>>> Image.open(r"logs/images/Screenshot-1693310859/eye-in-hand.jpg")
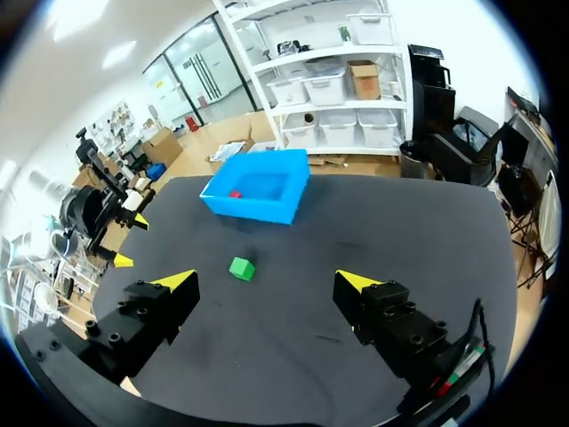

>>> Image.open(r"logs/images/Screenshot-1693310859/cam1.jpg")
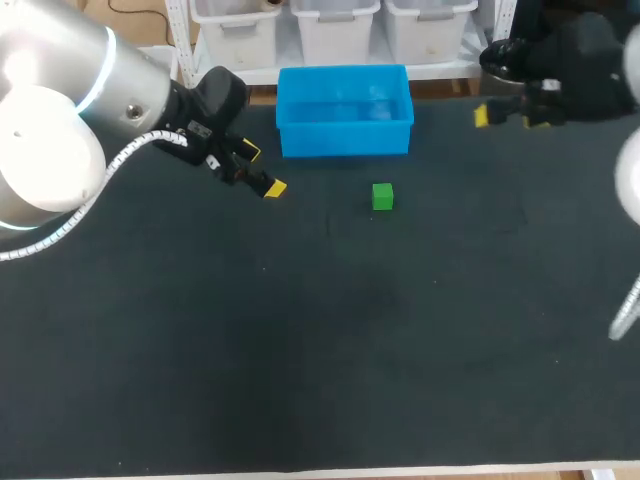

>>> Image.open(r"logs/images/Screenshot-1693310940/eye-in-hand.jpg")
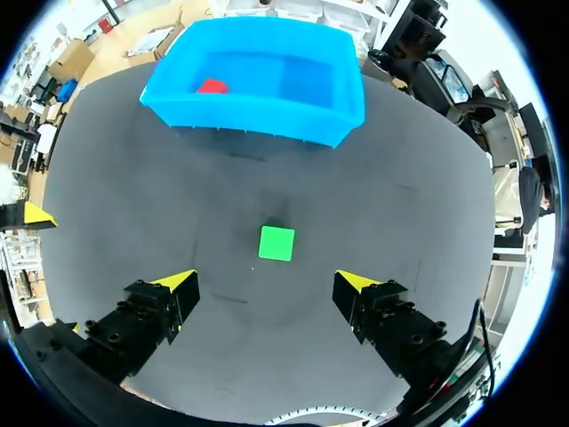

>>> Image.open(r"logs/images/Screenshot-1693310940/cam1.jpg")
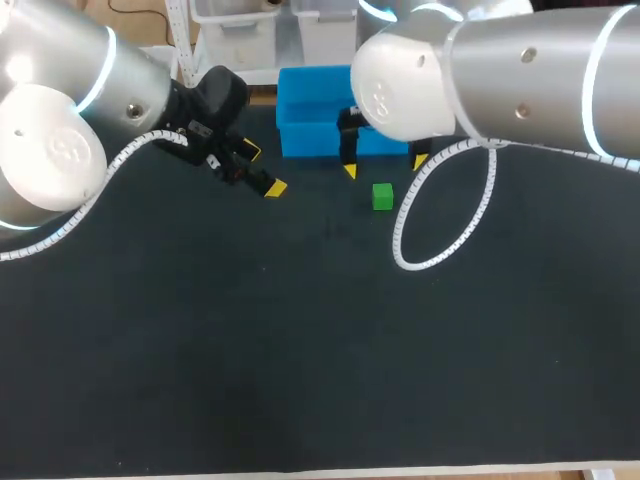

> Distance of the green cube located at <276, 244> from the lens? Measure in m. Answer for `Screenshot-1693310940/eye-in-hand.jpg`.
0.164 m, roughly.
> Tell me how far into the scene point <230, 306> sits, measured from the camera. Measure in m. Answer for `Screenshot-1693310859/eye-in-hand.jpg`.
I'd estimate 0.296 m.
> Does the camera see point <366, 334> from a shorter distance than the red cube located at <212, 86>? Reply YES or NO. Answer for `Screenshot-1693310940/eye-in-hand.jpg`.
YES.
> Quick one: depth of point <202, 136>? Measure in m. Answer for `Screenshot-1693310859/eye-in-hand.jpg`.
The camera is 3.217 m from point <202, 136>.
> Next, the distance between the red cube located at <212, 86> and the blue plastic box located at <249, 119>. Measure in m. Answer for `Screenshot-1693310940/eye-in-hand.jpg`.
approx 0.069 m
